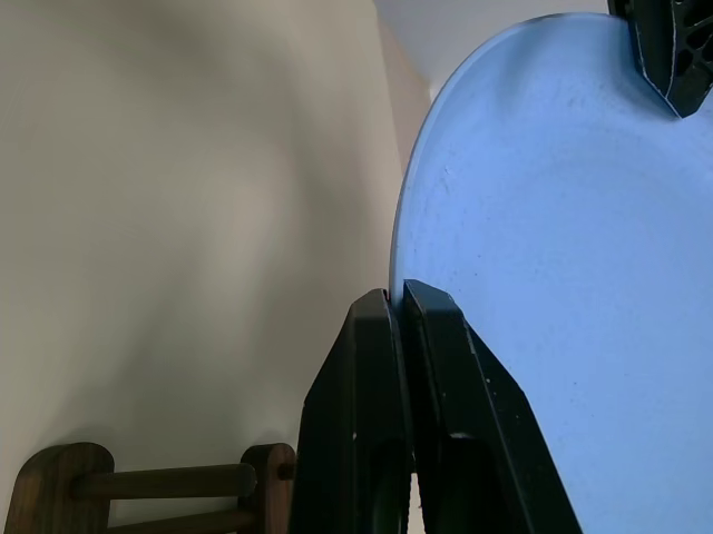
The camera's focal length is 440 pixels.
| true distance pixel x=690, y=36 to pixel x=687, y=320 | 9 centimetres |
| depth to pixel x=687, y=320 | 14 centimetres |
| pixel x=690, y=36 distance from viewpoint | 14 centimetres |
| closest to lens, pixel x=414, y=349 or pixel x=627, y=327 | pixel x=414, y=349 |
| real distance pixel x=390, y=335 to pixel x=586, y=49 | 12 centimetres |
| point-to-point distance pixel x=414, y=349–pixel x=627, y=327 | 9 centimetres |
